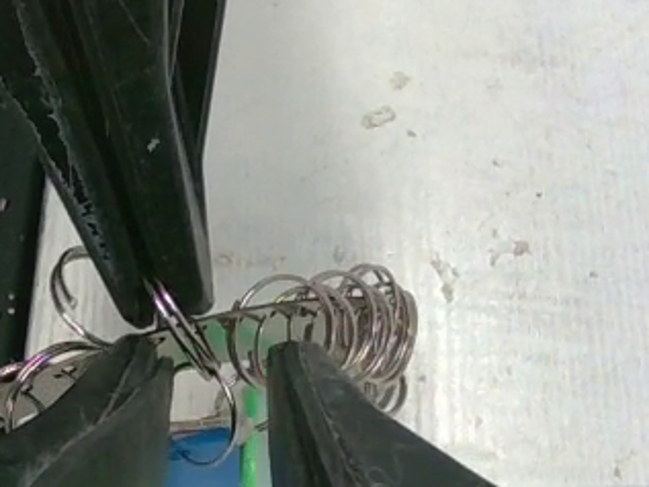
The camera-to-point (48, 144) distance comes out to 12.5 cm.
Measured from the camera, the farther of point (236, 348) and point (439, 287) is point (439, 287).
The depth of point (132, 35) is 12.0 cm.
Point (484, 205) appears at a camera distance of 29.1 cm.
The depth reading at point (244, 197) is 28.6 cm.
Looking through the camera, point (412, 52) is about 31.3 cm away.
